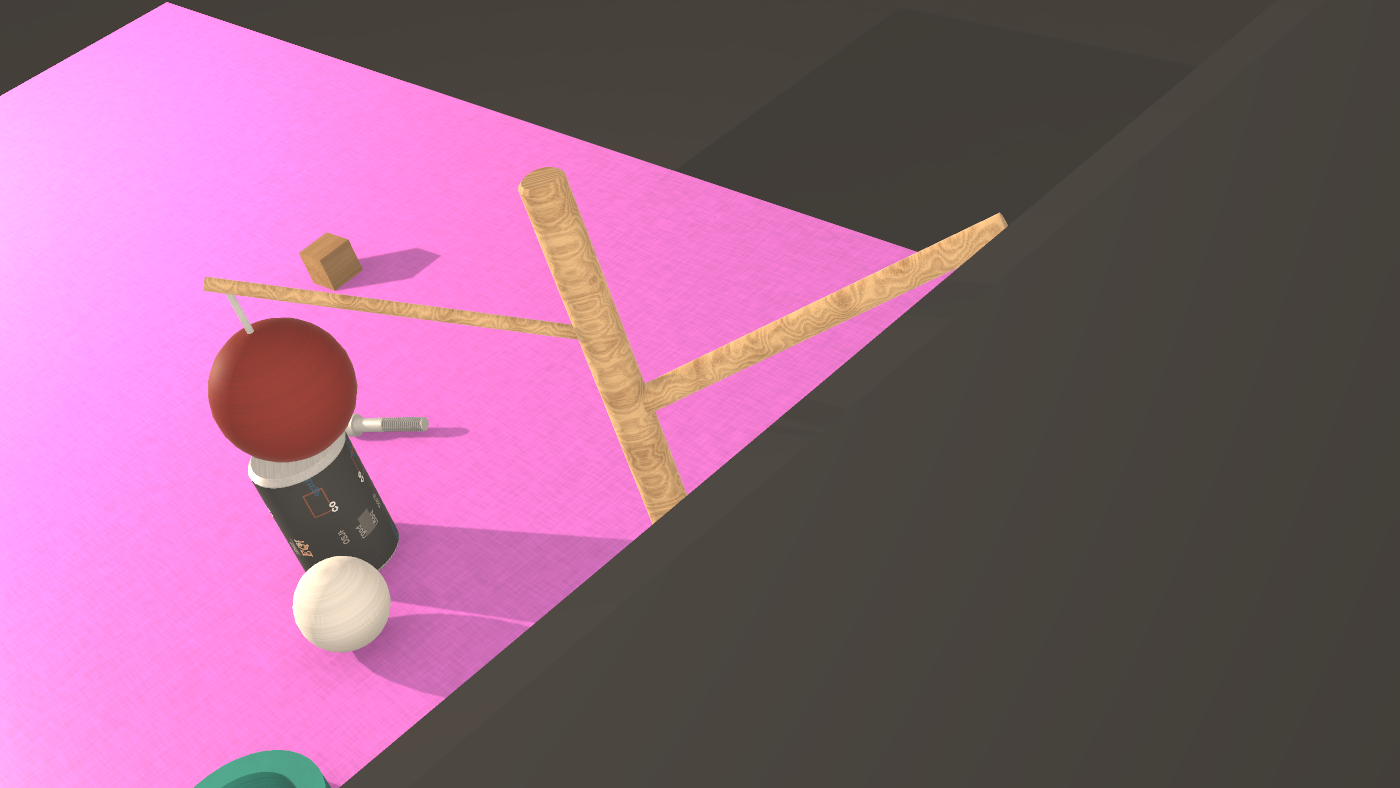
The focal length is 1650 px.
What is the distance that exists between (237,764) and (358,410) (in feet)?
1.30

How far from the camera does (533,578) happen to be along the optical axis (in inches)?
46.03

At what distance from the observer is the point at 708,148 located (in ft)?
10.29

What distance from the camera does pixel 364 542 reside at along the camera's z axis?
120.1cm

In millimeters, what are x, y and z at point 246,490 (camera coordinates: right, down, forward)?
(-371, 79, 1351)

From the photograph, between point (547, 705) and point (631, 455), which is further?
point (631, 455)

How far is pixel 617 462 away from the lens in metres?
1.25

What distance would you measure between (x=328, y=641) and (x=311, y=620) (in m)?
0.02

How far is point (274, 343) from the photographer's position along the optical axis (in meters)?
0.73

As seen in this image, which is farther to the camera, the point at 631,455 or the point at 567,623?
the point at 631,455

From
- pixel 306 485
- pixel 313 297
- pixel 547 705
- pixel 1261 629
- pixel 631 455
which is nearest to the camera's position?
pixel 547 705

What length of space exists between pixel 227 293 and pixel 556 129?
8.838ft

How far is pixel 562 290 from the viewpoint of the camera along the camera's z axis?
2.360ft

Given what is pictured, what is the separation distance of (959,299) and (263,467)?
68.3cm

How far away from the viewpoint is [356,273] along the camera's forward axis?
62.18 inches

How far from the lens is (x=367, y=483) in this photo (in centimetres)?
120.2

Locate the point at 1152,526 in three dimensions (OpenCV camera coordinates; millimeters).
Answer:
(211, 62, 771)
